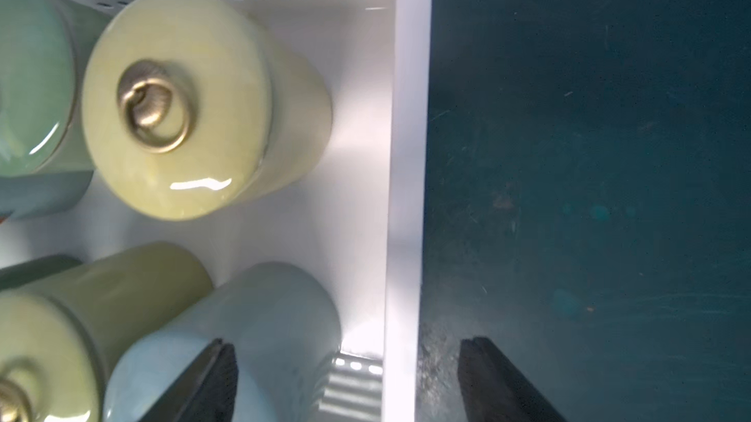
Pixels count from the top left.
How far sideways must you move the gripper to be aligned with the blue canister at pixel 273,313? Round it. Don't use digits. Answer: Left by three centimetres
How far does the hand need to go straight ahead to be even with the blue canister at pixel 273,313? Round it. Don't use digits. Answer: Five centimetres
